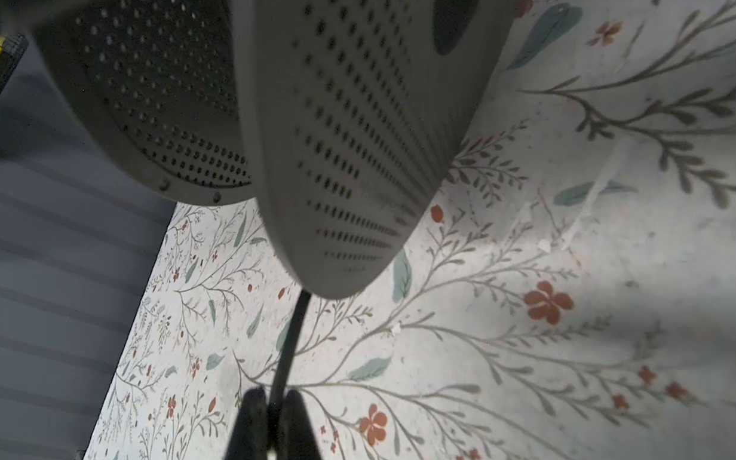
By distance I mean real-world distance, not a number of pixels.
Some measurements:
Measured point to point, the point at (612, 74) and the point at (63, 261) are 0.652 meters apart.
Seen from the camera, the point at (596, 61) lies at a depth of 0.176 meters.
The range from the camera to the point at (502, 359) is 0.163 meters.
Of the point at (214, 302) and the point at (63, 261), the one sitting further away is the point at (63, 261).
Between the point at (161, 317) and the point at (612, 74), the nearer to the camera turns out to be the point at (612, 74).
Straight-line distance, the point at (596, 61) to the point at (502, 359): 0.113 meters.
